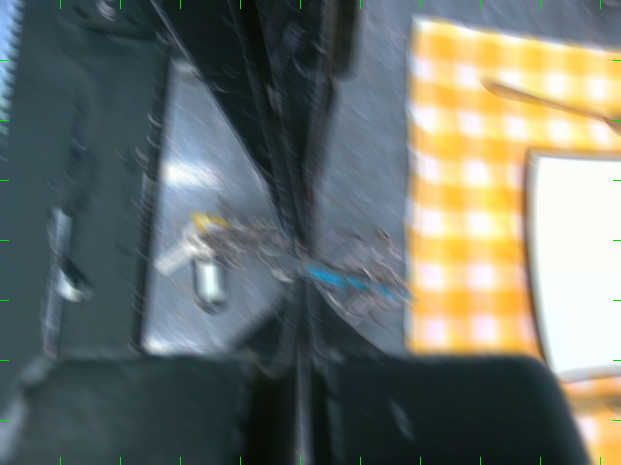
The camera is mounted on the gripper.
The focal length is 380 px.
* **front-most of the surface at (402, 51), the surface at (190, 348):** The surface at (190, 348)
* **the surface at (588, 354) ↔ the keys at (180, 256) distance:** 38.5 cm
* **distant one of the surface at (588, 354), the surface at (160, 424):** The surface at (588, 354)
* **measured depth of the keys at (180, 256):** 31.4 cm
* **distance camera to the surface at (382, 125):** 36.1 cm
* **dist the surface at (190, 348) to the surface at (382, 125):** 26.3 cm
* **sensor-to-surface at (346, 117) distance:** 35.5 cm
